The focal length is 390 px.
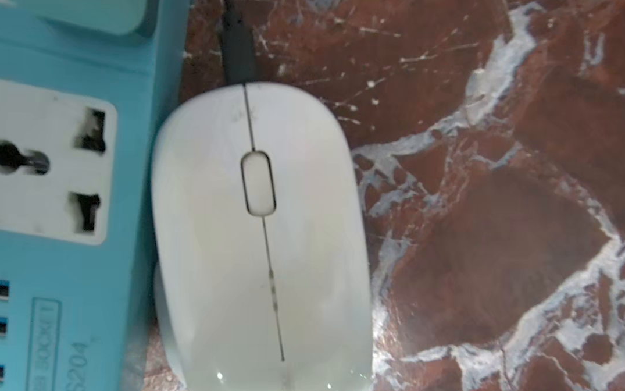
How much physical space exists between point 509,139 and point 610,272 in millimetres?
66

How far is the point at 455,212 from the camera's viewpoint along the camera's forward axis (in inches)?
5.75

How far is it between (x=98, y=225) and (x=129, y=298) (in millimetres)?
20

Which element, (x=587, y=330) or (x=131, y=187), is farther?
(x=587, y=330)

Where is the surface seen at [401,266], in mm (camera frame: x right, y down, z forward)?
(32, 25, 144)

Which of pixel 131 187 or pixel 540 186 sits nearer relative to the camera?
pixel 131 187

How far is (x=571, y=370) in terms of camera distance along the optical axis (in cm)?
15.8

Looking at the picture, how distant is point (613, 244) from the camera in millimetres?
157

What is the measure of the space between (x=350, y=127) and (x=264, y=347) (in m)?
0.074

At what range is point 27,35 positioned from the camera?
0.092m

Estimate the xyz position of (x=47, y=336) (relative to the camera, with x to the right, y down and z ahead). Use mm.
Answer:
(-71, 35, 96)

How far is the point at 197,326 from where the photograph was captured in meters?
0.100

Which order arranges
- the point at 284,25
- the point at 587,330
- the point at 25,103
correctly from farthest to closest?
the point at 587,330 > the point at 284,25 > the point at 25,103

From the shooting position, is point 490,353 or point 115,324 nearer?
point 115,324

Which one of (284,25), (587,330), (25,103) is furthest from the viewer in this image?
(587,330)

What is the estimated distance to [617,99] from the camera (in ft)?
0.503

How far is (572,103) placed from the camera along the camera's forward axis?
0.151 m

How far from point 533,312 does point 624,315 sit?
0.039m

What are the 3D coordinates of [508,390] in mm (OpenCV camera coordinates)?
(77, 73, 155)

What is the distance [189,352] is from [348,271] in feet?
0.159

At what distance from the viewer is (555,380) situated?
0.158 meters

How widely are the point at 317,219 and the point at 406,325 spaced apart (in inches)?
2.60

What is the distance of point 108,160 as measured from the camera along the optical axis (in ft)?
0.319
